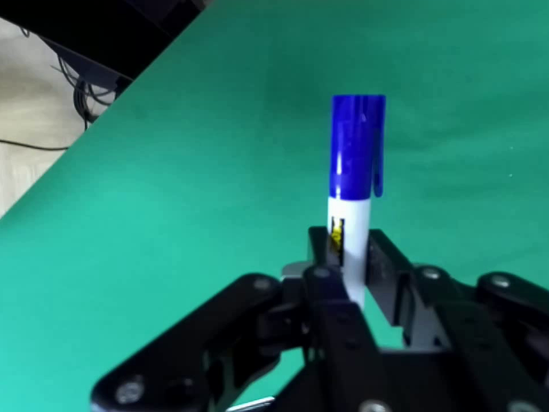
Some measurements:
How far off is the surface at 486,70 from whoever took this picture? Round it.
31 cm
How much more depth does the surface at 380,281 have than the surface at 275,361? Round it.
3 cm
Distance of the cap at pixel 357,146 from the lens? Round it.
15 cm
